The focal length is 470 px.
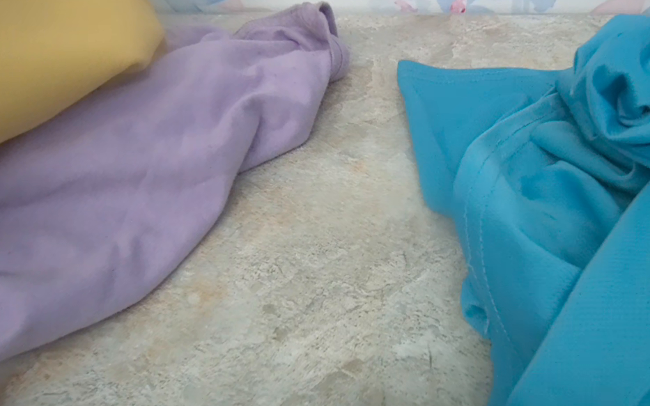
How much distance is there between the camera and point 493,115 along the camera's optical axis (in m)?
0.277

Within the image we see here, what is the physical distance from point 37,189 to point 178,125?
62 millimetres

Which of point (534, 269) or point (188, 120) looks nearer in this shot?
point (534, 269)

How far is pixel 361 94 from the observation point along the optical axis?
12.35 inches

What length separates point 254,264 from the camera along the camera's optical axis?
0.229m

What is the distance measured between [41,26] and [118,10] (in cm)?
4.4

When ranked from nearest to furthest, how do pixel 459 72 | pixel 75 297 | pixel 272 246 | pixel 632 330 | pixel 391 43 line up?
pixel 632 330 → pixel 75 297 → pixel 272 246 → pixel 459 72 → pixel 391 43

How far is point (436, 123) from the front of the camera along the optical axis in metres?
0.274

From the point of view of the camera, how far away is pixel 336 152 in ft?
0.907

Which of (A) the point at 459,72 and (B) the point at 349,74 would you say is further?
(B) the point at 349,74

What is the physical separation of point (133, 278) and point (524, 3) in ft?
1.241

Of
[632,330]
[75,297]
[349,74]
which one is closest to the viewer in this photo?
[632,330]

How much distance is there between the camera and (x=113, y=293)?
21.2 centimetres

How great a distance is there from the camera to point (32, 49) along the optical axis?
8.49 inches

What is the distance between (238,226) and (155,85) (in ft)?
0.253

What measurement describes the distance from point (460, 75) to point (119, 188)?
20.9 cm

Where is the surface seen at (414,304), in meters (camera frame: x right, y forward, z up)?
(0.040, 0.204, -0.043)

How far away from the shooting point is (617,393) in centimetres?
11.9

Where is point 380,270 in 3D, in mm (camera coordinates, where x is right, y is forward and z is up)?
(27, 218, -30)

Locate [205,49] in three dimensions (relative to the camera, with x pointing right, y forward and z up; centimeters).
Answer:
(-6.3, 28.2, 7.9)

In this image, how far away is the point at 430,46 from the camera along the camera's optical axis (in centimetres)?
34.6

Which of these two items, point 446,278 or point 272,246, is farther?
point 272,246
